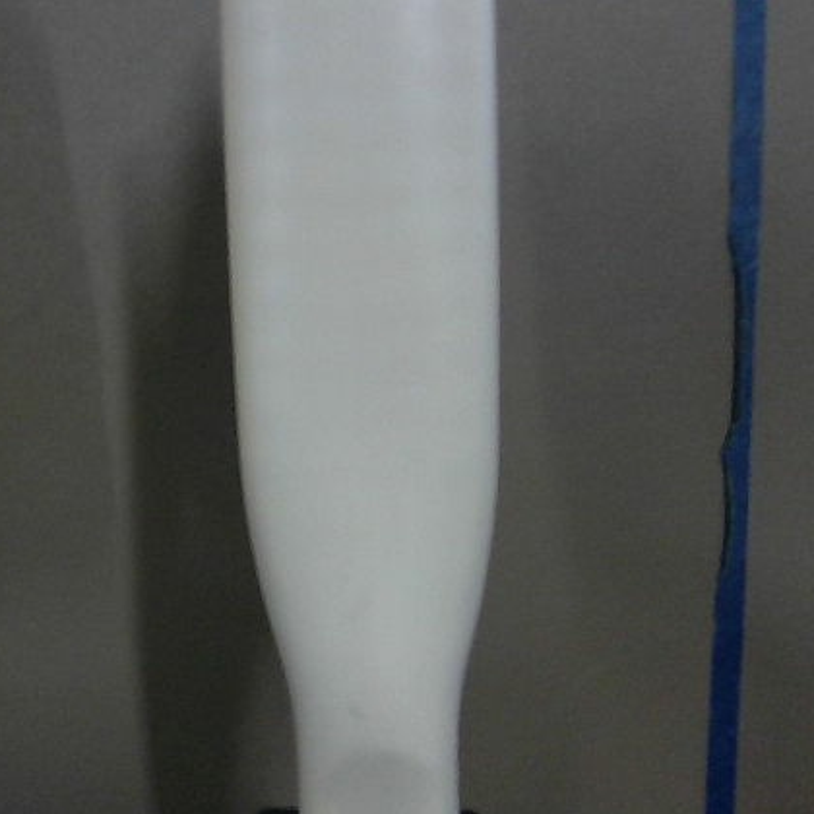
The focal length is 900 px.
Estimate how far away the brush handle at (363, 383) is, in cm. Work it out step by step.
Actual span ~ 3.5 cm
Opposite edges: (234, 385), (498, 381)
Span in pixels = sqrt((498 - 234)**2 + (385 - 381)**2) = 264 px
Distance = focal length * actual span / span in pixels = 900 * 3.5 / 264 = 11.9 cm
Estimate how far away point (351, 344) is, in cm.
11.1
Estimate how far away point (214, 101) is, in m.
0.243
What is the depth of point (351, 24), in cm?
10.7
